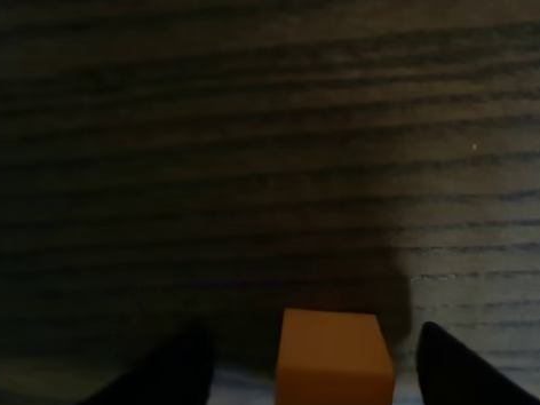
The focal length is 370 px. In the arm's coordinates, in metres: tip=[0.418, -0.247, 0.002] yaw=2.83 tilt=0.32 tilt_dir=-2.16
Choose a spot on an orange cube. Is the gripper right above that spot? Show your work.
Orange cube: at (335, 376)
Going straight down, the gripper lands at: (311, 344)
Error right in the picture ≈ 0.005 m
Error up in the picture ≈ 0.003 m
Picture right, in the arm's axes = (cos(yaw), sin(yaw)) = (cos(2.83), sin(2.83)) = (-0.952, 0.307)
Picture up, in the arm's axes = (-sin(yaw), cos(yaw)) = (-0.307, -0.952)
Move = error right * picture right + error up * picture up = 0.005 * (-0.952, 0.307) + 0.003 * (-0.307, -0.952) = (-0.006, -0.001) m
New position = tip + move = (0.418, -0.247) + (-0.006, -0.001) = (0.412, -0.248) m
Distance to move = sqrt((-0.006)^2 + (-0.001)^2) = 0.006 m
Lined up (within 0.02 m)? 0.006 < 0.02, so yes
